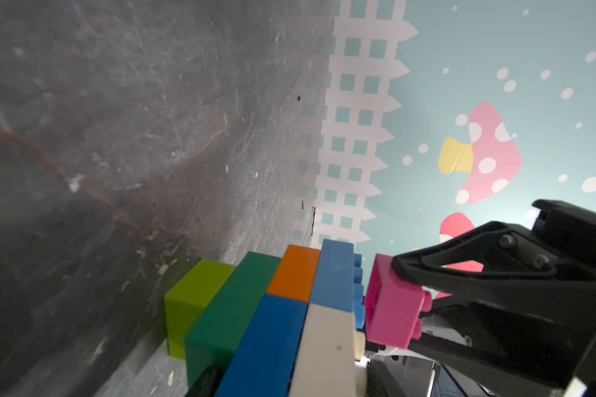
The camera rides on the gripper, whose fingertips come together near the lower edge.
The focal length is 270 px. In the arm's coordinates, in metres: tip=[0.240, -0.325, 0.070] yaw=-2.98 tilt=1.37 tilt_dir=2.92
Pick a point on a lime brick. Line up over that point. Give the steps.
Lime brick: pixel (190, 296)
Where the gripper would land: (143, 345)
Gap right in the picture: about 0.021 m
Gap up in the picture: about 0.002 m
Picture right, in the arm's axes = (cos(yaw), sin(yaw)) = (cos(-2.98), sin(-2.98)) = (-0.987, -0.161)
Picture up, in the arm's axes = (-sin(yaw), cos(yaw)) = (0.161, -0.987)
Move = gap right * picture right + gap up * picture up = 0.021 * (-0.987, -0.161) + 0.002 * (0.161, -0.987) = (-0.020, -0.005) m
Goal = tip + move = (0.240, -0.325) + (-0.020, -0.005) = (0.220, -0.330) m
Length of the move = sqrt((-0.020)^2 + (-0.005)^2) = 0.021 m
Lined up to begin with (within 0.02 m)? 0.021 >= 0.02, so no
